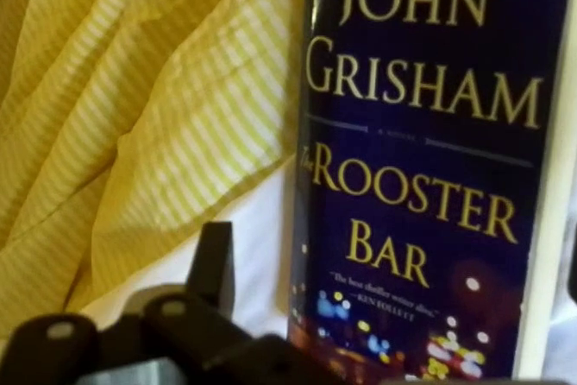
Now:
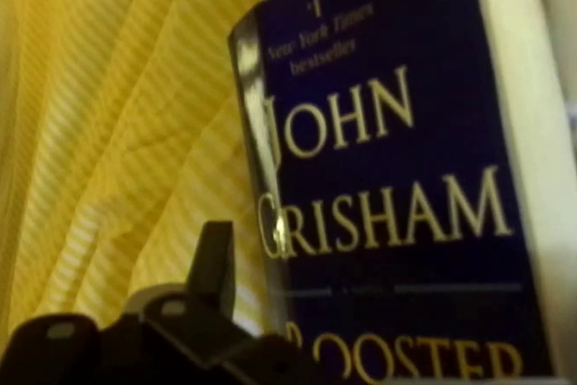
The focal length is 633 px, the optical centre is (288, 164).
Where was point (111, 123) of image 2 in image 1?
out of view
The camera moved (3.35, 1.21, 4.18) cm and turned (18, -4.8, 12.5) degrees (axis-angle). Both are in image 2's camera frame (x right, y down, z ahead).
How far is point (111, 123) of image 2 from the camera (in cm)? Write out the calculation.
Match in image 1: out of view, so can't triangulate
Depth ≈ 40.6 cm
